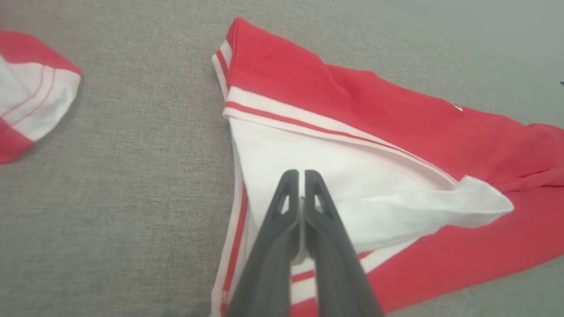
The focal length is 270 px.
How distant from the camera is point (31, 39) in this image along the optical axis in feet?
0.47

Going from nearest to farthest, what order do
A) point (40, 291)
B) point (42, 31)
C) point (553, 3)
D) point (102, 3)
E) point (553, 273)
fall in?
point (40, 291) → point (42, 31) → point (102, 3) → point (553, 273) → point (553, 3)

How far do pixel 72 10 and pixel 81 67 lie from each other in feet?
0.16

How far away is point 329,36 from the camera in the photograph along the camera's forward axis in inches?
10.01

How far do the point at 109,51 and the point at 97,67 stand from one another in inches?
0.54

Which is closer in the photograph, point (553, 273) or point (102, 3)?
point (102, 3)

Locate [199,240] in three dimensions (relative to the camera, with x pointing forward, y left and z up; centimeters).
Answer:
(13.8, 4.1, -4.1)

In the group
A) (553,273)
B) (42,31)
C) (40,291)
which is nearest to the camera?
(40,291)

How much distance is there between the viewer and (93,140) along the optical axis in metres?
0.14

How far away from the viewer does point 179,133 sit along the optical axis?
0.519ft

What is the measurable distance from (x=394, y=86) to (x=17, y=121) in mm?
225

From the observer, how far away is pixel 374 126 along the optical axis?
185 millimetres

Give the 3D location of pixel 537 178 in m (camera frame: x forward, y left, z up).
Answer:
(0.238, -0.251, -0.020)

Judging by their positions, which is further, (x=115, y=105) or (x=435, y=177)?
(x=435, y=177)

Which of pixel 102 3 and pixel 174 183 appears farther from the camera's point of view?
pixel 102 3

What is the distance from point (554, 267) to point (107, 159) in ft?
1.22

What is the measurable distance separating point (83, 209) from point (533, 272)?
0.34 meters

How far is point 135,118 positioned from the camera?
154mm

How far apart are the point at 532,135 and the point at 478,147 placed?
9.4 centimetres

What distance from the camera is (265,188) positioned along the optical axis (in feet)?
0.47

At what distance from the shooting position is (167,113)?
16.1cm

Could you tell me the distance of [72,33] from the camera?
16.5 cm

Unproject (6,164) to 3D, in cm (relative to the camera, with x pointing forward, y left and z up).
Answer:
(12.6, 12.3, -0.2)
